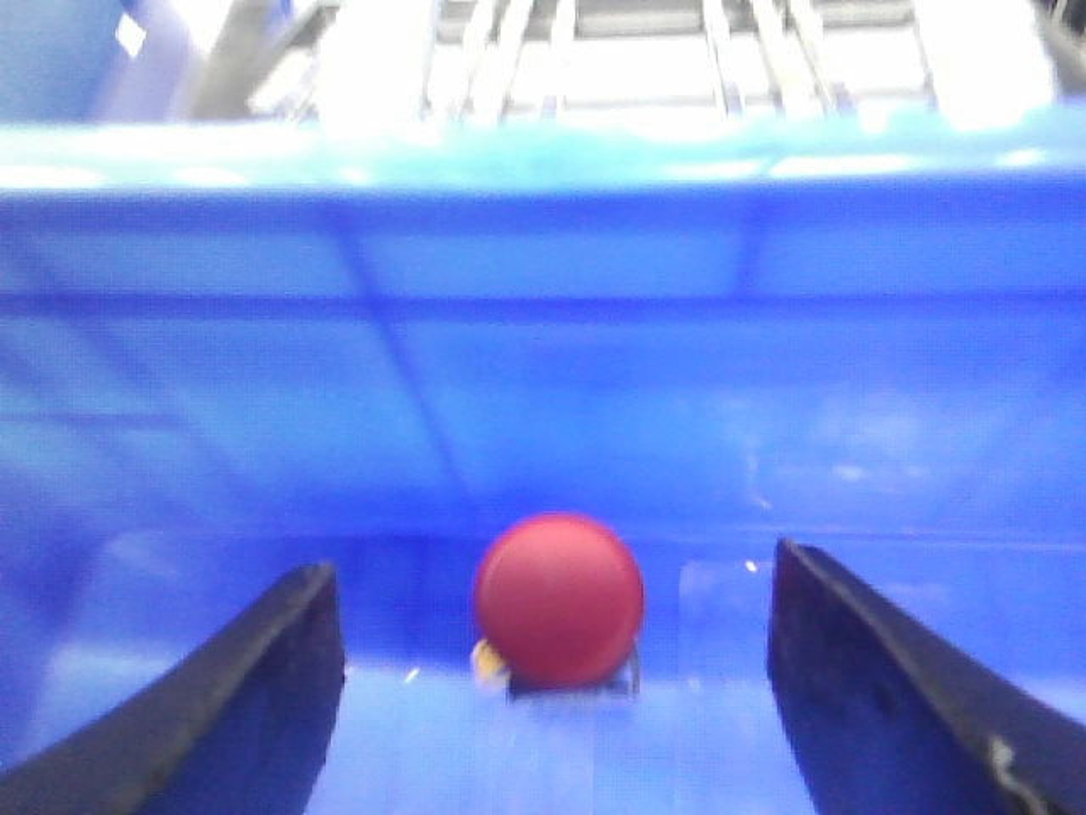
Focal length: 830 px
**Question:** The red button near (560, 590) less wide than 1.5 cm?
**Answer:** No.

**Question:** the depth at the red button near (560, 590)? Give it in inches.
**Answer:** About 7.2 in.

